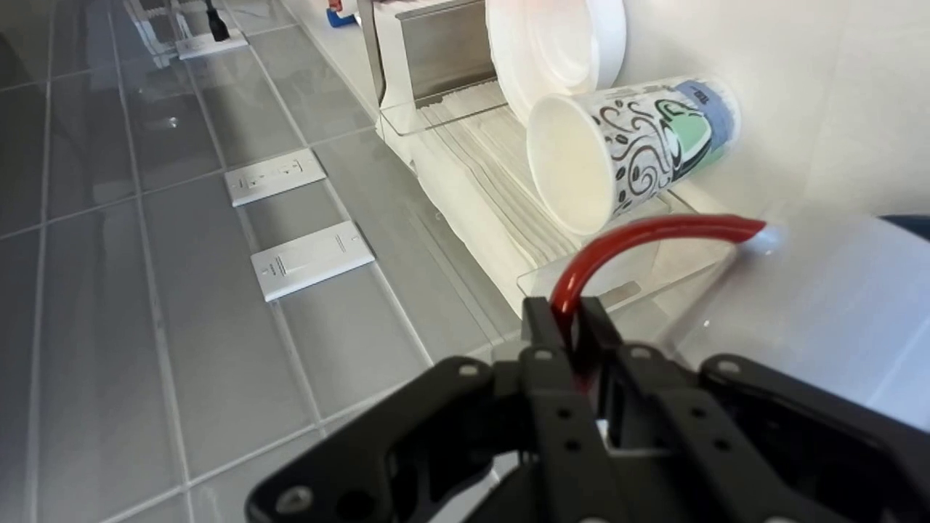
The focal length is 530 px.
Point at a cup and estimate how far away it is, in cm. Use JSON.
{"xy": [618, 140], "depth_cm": 29.0}
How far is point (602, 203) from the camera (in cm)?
30.5
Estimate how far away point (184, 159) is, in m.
0.68
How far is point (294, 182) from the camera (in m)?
0.64
